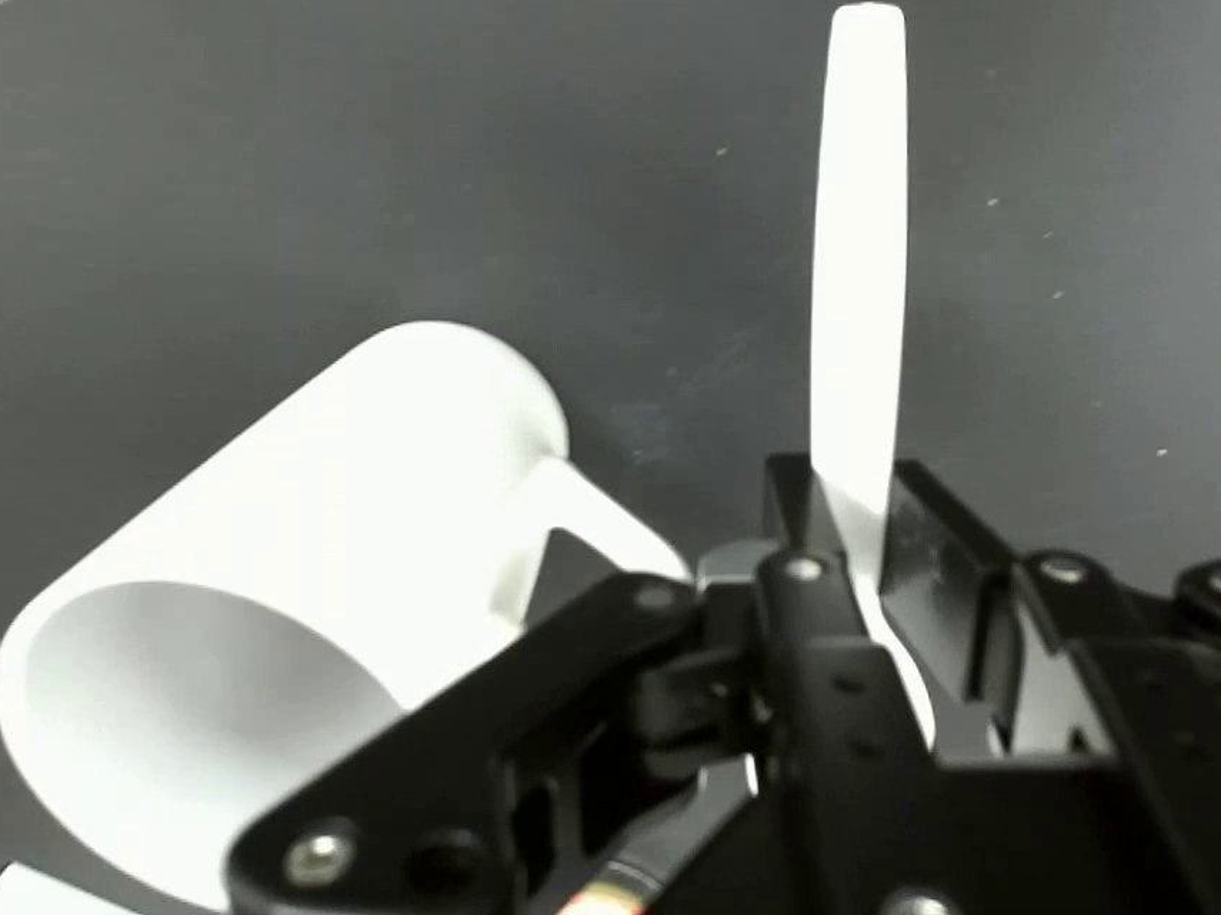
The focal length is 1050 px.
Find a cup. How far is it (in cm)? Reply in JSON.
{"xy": [367, 488], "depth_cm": 19.7}
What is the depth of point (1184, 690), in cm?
9.7
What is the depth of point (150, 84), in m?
0.268
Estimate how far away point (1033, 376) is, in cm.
27.3
